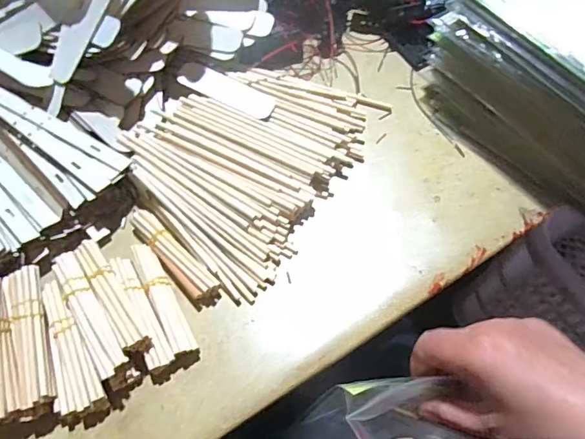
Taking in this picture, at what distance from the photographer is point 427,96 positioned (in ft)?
1.548

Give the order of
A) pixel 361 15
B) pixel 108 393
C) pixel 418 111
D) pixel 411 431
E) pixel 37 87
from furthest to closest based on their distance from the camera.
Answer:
pixel 361 15, pixel 418 111, pixel 37 87, pixel 411 431, pixel 108 393

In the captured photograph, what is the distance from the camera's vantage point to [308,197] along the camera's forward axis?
15.94 inches

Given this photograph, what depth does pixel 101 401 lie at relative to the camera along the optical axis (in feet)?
1.094

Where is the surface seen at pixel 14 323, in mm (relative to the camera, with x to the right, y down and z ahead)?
(-208, 77, 341)

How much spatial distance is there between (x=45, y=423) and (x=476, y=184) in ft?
1.342

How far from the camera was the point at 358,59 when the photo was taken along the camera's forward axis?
49.9 centimetres

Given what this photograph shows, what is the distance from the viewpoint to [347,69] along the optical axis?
19.38 inches

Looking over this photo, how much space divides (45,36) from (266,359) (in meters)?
0.368

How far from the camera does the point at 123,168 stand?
401 mm

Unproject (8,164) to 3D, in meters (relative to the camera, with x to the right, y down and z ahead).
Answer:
(-0.255, -0.049, 0.411)

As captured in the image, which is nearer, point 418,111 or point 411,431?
point 411,431

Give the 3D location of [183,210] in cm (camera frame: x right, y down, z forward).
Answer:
(-9.5, -0.8, 39.8)

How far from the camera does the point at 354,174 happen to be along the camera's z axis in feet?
1.429

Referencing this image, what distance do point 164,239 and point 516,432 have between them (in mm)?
294

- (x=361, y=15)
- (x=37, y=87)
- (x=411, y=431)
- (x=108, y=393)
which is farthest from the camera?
(x=361, y=15)

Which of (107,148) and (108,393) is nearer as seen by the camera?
(108,393)

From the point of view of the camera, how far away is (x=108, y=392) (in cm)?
34.1

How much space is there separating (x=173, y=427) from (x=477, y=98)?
15.12 inches

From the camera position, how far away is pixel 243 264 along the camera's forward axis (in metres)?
0.387

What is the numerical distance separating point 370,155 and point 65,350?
31.0 cm

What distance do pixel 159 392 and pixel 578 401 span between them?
0.282m
